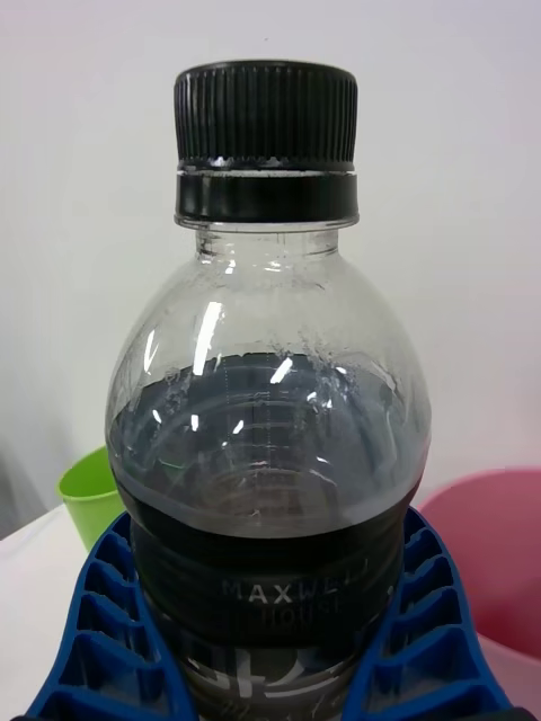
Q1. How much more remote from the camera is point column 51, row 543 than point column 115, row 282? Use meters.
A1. 0.193 meters

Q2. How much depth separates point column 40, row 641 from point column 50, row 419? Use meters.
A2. 0.425 meters

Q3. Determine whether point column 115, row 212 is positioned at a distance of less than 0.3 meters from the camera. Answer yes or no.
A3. no

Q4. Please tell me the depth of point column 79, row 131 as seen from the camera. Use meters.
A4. 0.558 meters

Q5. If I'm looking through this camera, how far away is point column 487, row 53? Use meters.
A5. 0.272 meters

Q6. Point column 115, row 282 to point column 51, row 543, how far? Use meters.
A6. 0.526 meters

